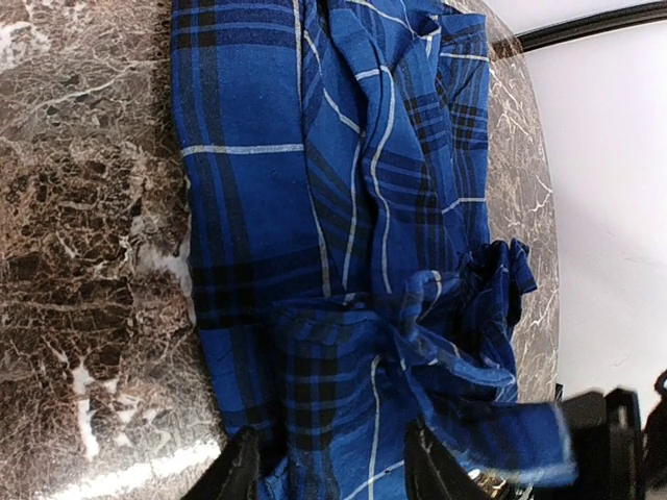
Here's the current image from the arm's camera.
[request] What's the depth of point (522, 326) in this frame?
[reply] Approximately 39.3 cm
[request] How far off is point (195, 324) from whoever took this picture?
[reply] Approximately 13.5 cm
[request] What distance is point (352, 224) from the camera at?
[reply] Approximately 16.9 cm
[request] closer to camera: point (590, 26) or point (168, 402)?
[reply] Point (168, 402)
[request] Measure the straight-line distance from point (352, 224) to point (590, 26).
[reply] Approximately 70.7 cm
[request] Determine whether point (628, 317) is positioned at a distance of less than 32 cm from the camera. (yes/no)
[reply] No
[request] How far is point (557, 230) from where the picture was taken?
[reply] Approximately 58.8 cm
